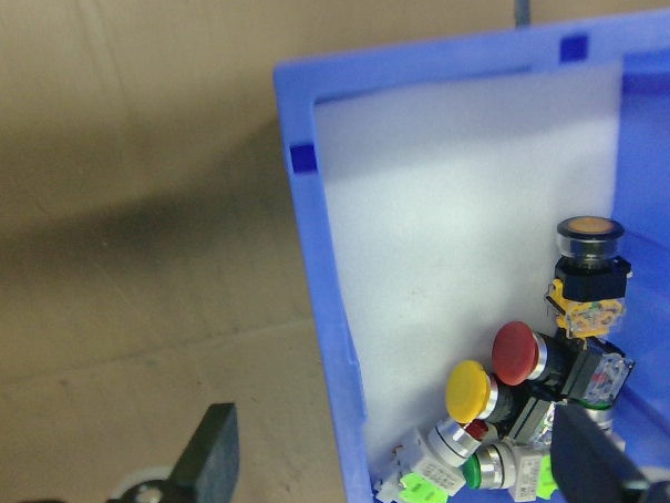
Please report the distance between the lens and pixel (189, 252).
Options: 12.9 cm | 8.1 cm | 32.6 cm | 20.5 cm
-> 32.6 cm
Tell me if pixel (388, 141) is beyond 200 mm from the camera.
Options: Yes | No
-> Yes
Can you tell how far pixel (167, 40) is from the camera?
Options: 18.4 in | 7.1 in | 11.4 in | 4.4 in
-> 11.4 in
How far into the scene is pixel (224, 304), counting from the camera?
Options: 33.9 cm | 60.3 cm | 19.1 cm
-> 33.9 cm
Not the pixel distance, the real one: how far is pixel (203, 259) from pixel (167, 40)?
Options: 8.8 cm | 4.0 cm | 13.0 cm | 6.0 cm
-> 13.0 cm
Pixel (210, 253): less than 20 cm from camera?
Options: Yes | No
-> No
